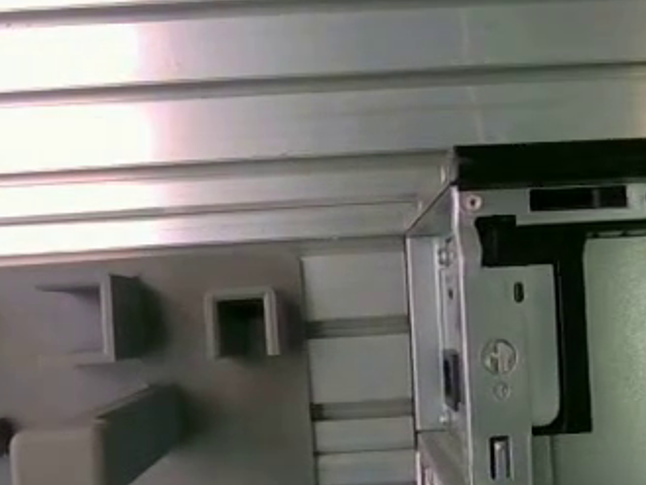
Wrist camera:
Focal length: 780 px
Point (294, 101) and the holder at (260, 476) are 18.0cm apart.
The estimated depth of the holder at (260, 476) from the camera is 36.5cm.
The Euclidean distance from point (199, 172) to point (282, 288) measures 6.9cm.
Measured from the camera, point (530, 257) is 20.7cm away.
Relative to the camera, point (54, 56) sits at a depth of 39.0cm.
The estimated distance from point (54, 56) to point (530, 257) is 27.7cm.
distance from point (134, 91) to point (142, 46) is roughly 2.3cm
Point (134, 91) is at a depth of 38.7cm.
